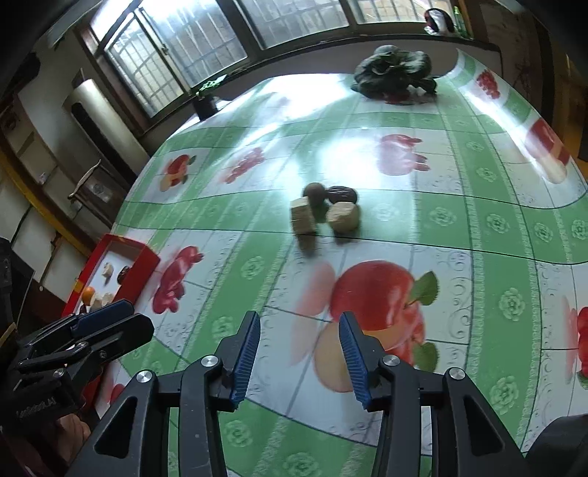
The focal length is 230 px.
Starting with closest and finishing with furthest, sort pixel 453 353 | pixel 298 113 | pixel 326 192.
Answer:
pixel 453 353
pixel 326 192
pixel 298 113

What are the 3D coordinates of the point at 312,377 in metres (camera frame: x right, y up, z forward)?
(0.010, -0.072, 0.128)

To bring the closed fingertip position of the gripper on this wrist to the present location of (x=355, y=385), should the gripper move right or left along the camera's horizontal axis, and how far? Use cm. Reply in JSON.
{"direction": "right", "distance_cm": 2.3}

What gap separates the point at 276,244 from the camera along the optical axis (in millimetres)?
200

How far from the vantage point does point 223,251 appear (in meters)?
0.222

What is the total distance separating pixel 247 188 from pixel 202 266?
0.382ft

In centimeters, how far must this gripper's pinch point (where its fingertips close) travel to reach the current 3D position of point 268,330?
3.8

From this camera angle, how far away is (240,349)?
86 mm

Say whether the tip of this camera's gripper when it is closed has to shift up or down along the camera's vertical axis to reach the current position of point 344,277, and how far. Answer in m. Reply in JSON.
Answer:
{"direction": "up", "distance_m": 0.025}

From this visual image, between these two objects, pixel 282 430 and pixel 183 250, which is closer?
pixel 282 430

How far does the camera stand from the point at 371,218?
0.586 feet

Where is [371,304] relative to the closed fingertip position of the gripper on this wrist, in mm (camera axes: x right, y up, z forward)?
(48, 8, 12)

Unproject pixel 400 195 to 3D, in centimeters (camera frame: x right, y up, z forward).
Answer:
(9.3, 5.8, 18.0)

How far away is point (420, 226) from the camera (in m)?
0.157

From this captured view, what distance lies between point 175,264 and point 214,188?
13.2 cm

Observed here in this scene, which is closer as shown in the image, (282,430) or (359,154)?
(282,430)

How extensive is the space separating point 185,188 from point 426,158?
15.19 inches

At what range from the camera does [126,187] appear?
1.491 m

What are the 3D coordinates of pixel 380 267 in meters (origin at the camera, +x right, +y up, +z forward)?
(0.060, -0.004, 0.153)

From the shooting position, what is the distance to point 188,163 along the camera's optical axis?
0.391 m

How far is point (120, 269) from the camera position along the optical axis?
293mm

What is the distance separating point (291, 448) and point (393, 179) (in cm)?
23.5

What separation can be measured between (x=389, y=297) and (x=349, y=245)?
0.053 metres

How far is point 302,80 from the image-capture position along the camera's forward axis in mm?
423

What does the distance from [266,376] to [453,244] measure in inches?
6.39

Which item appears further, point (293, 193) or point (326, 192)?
point (293, 193)

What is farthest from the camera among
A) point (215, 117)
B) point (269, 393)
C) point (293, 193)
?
point (215, 117)
